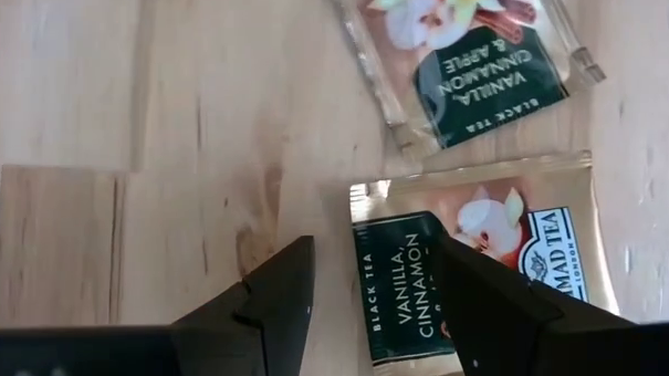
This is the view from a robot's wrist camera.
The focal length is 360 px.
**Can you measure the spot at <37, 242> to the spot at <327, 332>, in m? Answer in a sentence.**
The Euclidean distance from the spot at <37, 242> to the spot at <327, 332> measures 0.080 metres.

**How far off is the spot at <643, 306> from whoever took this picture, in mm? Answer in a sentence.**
Measured from the camera, the spot at <643, 306> is 100 millimetres away.

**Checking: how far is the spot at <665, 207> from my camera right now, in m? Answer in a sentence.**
The distance between the lens and the spot at <665, 207> is 0.100 metres.

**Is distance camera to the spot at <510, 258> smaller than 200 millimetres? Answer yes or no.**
yes

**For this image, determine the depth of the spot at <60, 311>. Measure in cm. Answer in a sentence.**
The distance from the camera to the spot at <60, 311> is 9.6 centimetres.

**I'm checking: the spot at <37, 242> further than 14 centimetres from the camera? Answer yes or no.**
no

